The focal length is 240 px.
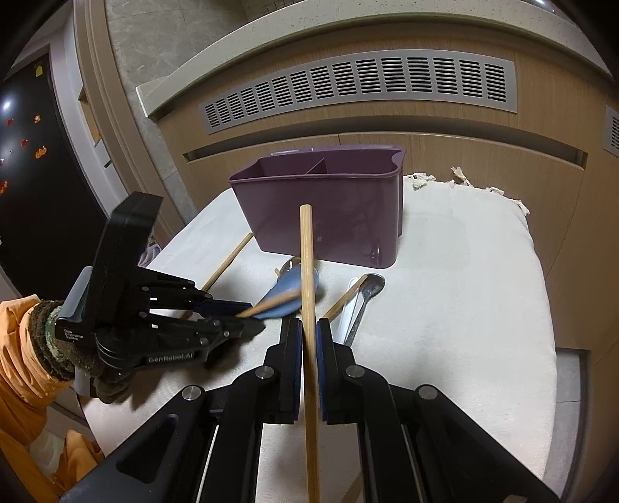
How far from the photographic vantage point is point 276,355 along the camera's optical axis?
8.9 centimetres

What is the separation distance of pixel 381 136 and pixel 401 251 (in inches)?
7.78

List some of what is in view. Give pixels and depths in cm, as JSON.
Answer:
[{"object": "wooden chopstick", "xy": [307, 266], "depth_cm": 12.3}, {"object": "grey vent", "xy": [360, 89], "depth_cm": 27.7}, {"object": "spatula", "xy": [288, 294], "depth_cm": 21.1}, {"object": "purple utensil caddy", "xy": [328, 209], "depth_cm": 21.7}]

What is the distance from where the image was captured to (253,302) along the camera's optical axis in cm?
25.1

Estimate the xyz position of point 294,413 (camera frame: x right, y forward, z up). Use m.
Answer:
(-0.004, 0.065, -0.048)

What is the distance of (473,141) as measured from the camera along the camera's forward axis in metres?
0.250

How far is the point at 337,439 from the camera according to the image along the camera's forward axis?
0.441 ft

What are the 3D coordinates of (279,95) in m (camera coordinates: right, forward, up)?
(-0.049, 0.334, 0.288)

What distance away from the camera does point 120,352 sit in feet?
0.344

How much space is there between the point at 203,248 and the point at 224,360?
0.213 m

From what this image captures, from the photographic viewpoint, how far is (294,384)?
7.4 centimetres

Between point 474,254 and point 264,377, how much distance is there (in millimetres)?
253

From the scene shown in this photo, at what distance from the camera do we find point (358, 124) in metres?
0.330

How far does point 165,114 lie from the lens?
17.95 inches

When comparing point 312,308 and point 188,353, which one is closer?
point 312,308

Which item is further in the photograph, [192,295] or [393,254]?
[393,254]

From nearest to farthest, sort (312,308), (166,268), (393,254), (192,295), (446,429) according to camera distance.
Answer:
1. (446,429)
2. (312,308)
3. (192,295)
4. (393,254)
5. (166,268)

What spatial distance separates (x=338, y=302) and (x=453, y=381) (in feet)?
0.414
